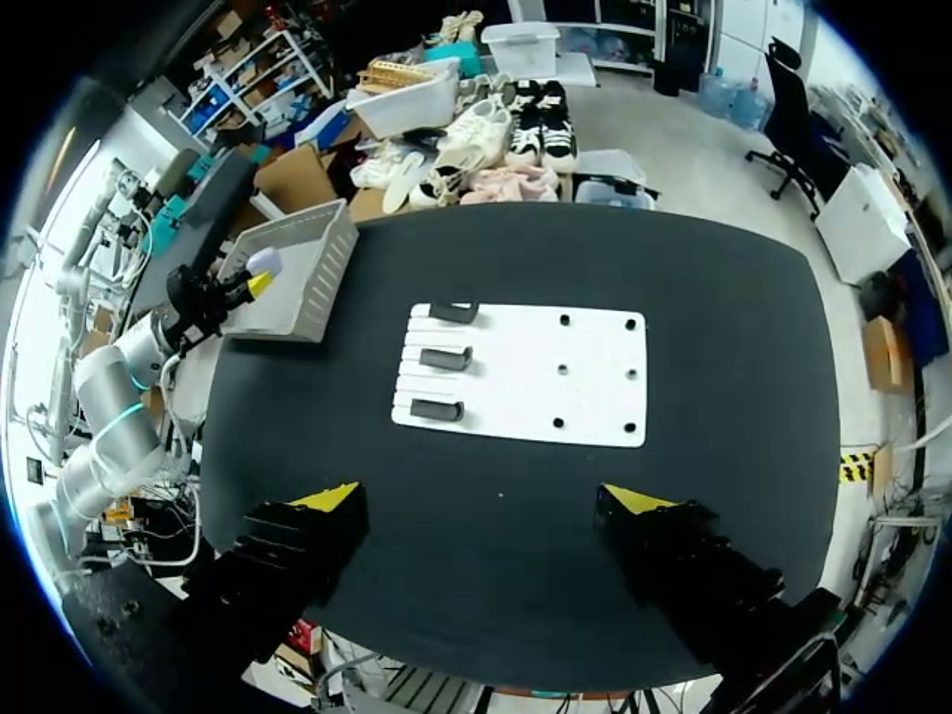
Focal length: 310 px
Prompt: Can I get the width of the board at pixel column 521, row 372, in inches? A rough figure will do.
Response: 6 inches.

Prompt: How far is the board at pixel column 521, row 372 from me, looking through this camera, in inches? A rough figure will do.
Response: 14 inches.

